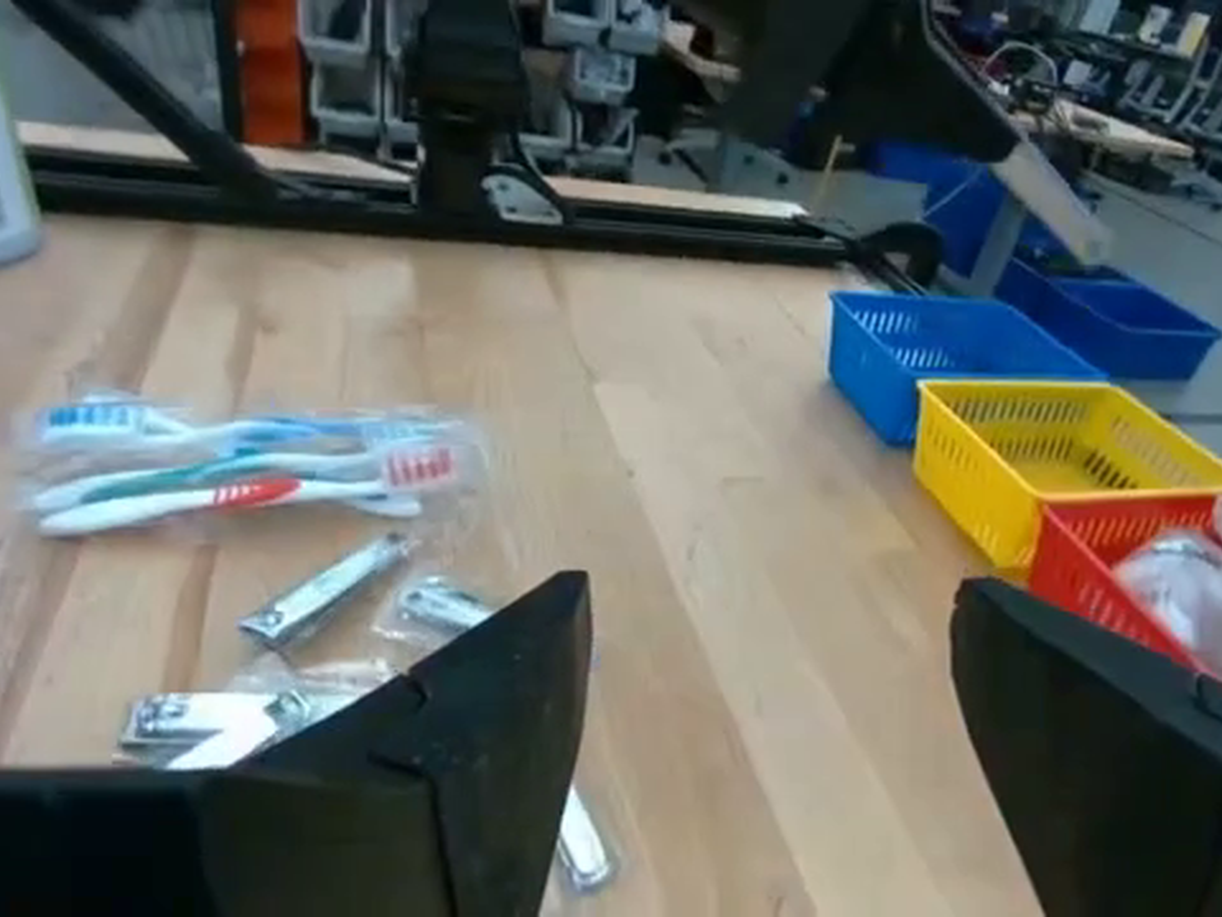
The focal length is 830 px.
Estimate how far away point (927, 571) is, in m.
0.414
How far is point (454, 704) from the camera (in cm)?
6.8
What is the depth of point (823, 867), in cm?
27.1
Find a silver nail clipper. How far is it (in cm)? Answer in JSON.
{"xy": [294, 615], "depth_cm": 29.6}
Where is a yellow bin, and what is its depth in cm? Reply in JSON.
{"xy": [1029, 444], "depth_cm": 51.3}
